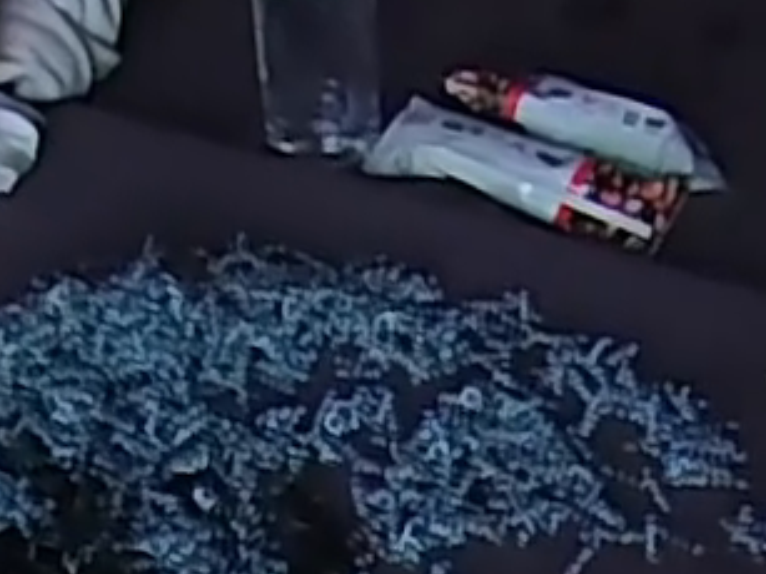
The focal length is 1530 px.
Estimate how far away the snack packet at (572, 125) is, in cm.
74.2
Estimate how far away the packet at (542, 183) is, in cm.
72.7
